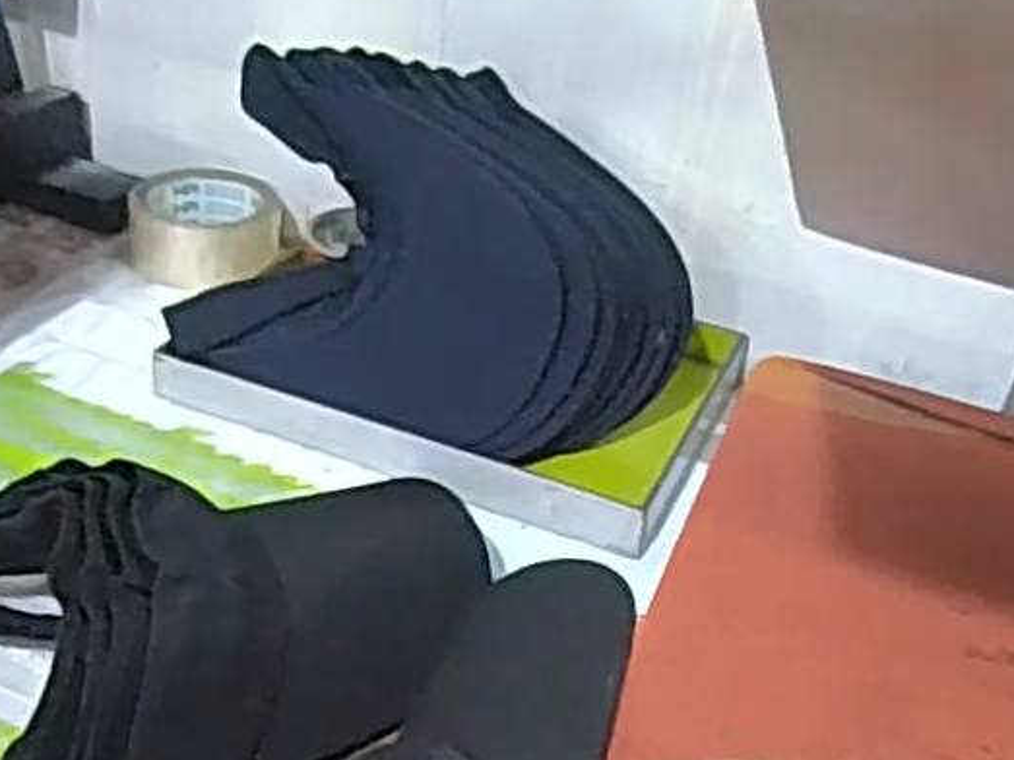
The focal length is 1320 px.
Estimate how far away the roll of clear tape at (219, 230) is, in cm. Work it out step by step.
Opposite edges: (127, 224), (291, 224)
Real size ≈ 11.3 cm
Size in the image = 291 - 127 = 164 px
Distance = focal length * real size / size in the image = 1320 * 11.3 / 164 = 91.0 cm
